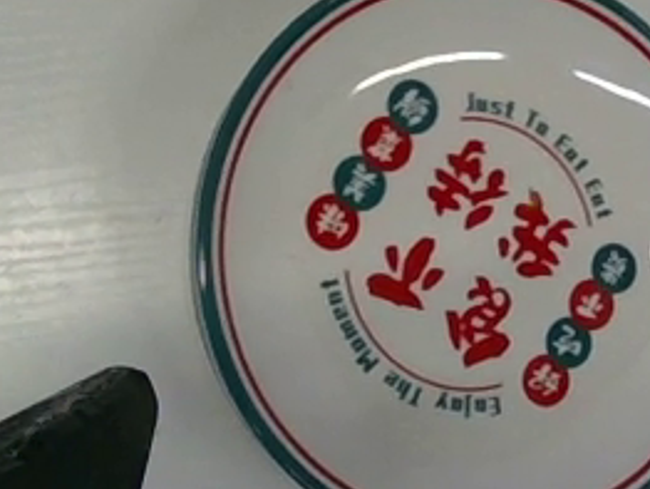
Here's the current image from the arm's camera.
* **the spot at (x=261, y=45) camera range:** 0.344 m
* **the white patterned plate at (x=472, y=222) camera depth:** 0.341 m
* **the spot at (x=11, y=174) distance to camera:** 0.322 m
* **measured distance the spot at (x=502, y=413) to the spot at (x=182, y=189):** 0.134 m
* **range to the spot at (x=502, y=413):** 0.338 m
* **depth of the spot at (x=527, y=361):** 0.341 m
